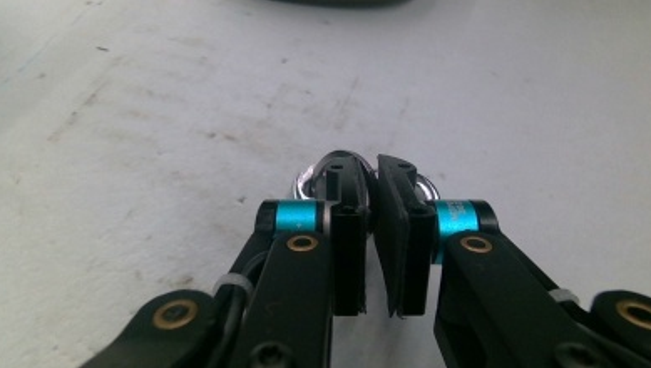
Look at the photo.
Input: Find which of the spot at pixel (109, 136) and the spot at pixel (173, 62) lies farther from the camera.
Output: spot at pixel (173, 62)
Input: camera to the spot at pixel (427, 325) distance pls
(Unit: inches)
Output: 3.7
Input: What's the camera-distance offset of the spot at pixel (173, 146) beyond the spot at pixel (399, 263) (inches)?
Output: 2.3
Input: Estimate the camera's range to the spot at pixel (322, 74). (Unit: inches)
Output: 6.3
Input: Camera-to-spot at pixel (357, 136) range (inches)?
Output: 5.5
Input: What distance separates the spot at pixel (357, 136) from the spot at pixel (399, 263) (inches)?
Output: 2.8
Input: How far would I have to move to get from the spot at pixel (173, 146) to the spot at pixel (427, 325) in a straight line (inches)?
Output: 4.2
